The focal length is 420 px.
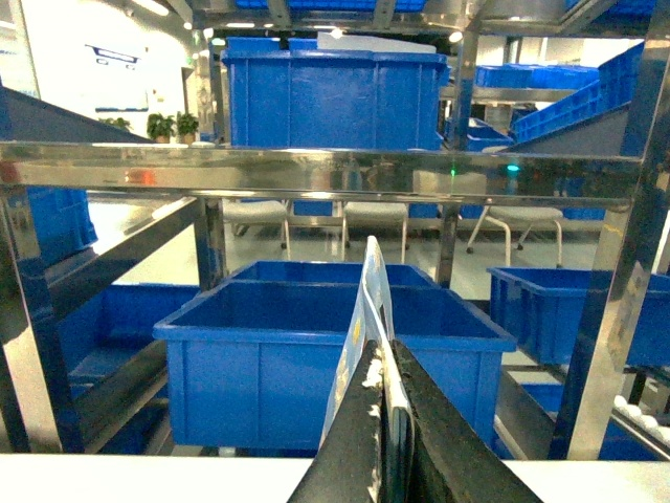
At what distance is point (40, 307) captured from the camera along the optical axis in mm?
459

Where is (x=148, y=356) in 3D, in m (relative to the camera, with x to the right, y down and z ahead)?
(-0.385, 0.190, 0.824)

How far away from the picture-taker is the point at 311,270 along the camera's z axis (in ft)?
3.941

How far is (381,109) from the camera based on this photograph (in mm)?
669

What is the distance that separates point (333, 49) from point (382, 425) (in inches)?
26.50

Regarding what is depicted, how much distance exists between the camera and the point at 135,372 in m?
0.774

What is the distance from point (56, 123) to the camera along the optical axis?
52.6 cm

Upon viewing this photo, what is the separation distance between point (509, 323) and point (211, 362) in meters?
0.805

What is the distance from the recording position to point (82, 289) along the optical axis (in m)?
0.638

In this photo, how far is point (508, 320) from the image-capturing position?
109.5cm

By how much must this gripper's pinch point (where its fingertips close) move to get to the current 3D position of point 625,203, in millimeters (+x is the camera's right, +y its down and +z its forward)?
(263, -77, 303)

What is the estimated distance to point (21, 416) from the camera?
1.654ft

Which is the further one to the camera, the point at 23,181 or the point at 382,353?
the point at 23,181

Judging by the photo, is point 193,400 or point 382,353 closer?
point 382,353

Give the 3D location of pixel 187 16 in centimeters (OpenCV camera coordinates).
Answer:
(-35.0, -54.8, 93.6)

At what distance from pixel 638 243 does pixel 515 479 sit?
440mm

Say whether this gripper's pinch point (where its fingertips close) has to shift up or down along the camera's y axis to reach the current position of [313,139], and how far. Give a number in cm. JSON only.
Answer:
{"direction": "up", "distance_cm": 21.8}

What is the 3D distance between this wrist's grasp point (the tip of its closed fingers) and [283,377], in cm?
48.2

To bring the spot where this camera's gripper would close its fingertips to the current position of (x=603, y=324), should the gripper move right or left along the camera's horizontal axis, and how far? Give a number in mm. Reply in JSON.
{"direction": "right", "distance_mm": 265}

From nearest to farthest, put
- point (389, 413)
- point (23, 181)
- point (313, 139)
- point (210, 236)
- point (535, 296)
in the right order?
point (389, 413), point (23, 181), point (313, 139), point (535, 296), point (210, 236)

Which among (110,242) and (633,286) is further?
(110,242)

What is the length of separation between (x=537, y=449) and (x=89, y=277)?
724mm

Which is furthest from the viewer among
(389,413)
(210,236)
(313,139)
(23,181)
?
(210,236)

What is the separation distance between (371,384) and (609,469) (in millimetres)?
550

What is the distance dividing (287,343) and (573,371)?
0.347m

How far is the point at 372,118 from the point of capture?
67.3cm

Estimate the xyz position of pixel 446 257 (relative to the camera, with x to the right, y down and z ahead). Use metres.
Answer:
(0.285, -0.009, 1.175)
